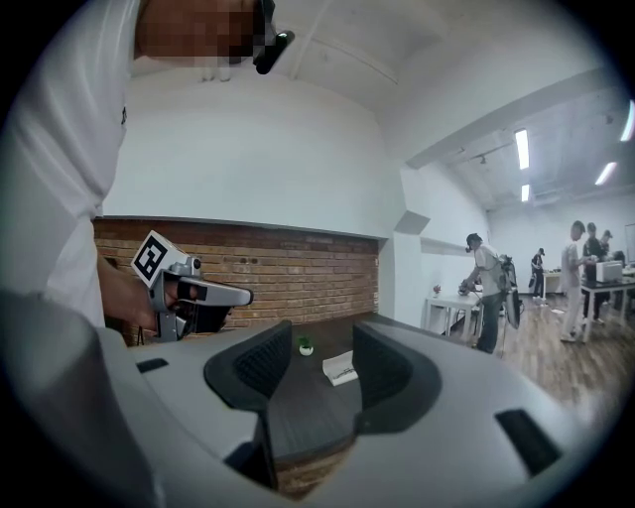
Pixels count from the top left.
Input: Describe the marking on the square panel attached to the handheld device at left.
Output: It has a black-and-white blocky pattern like a fiducial marker.
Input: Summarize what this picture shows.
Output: A wide-angle gripper view shows a dark tabletop with a small green object and a white item on it, a person holding a grey device at left, and several people standing by white tables in a bright room at right.
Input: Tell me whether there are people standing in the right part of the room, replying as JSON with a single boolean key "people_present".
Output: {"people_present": true}
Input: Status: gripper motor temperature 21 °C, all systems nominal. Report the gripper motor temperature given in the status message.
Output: The gripper motor temperature is 21 °C.
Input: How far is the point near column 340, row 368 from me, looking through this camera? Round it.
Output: Roughly 49 cm from the viewpoint.
